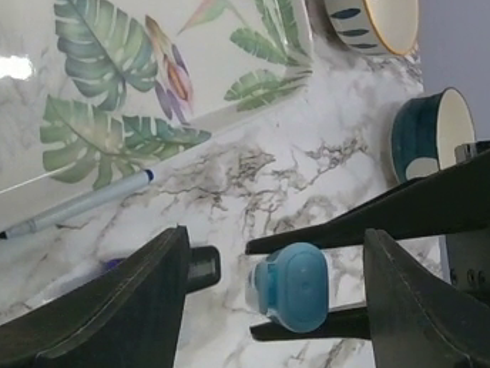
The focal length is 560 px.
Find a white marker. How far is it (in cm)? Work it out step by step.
Pixel: (140, 181)
Edge pixels: (1, 238), (152, 175)
Apparent size = √((152 − 1)² + (238 − 175)²) = 164 px
Physical size ≈ 8.1 cm
Depth = focal length × physical size / apparent size = 560 × 8.1 / 164 = 27.7 cm
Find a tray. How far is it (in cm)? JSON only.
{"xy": [120, 26], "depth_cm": 28.8}
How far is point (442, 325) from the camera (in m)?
0.084
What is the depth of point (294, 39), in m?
0.414
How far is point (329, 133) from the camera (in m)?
0.465
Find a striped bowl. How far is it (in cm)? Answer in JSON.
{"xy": [368, 32], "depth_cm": 43.3}
